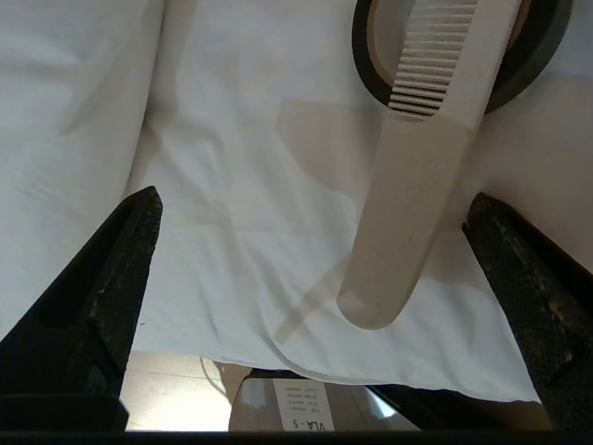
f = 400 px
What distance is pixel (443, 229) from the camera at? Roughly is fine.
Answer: 0.14 m
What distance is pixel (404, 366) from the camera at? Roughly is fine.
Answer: 0.17 m
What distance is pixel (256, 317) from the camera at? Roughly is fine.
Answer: 0.21 m
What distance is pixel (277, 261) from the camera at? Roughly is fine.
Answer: 0.19 m
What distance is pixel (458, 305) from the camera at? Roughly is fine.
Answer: 0.14 m
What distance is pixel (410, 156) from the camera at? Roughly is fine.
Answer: 0.11 m
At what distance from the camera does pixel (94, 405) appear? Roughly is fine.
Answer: 0.06 m
